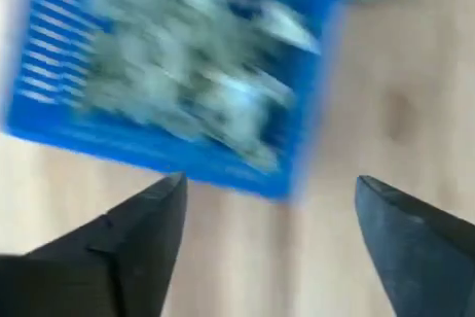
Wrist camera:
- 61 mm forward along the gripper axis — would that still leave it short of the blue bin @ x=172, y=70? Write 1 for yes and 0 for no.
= 1
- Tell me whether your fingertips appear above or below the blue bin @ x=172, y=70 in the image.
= below
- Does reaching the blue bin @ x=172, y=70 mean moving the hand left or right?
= left
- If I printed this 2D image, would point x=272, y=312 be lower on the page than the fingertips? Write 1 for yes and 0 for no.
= 1
